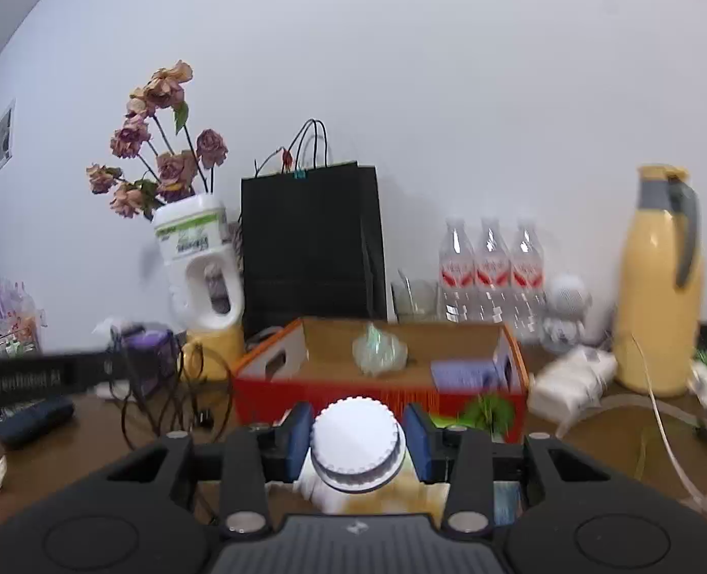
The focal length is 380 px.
Prompt: Tell me how far into the scene the spot at pixel [218, 344] sits, measured from the camera.
Response: 558 millimeters.

Prompt: Depth reading at the spot at pixel [596, 197]?
Response: That's 563 millimeters.

Prompt: I'd like to know how much farther the spot at pixel [254, 137] is than the spot at pixel [538, 359] from where the camera is.
Response: It's 208 millimeters deeper.

Prompt: How far does the camera sit from the spot at pixel [220, 364]?
Response: The spot at pixel [220, 364] sits about 561 millimeters away.

Prompt: Please report the distance between the lens and the spot at pixel [171, 470].
Response: Close to 66 millimeters.

Prompt: Say the depth of the spot at pixel [231, 135].
Response: Its depth is about 787 millimeters.

Prompt: If I drew a straight line from the spot at pixel [220, 364] to the spot at pixel [218, 344], how long would it be?
Response: I'd say 33 millimeters.

Prompt: Tell me the distance between the spot at pixel [171, 470] and the spot at pixel [538, 359].
Response: It comes to 608 millimeters.

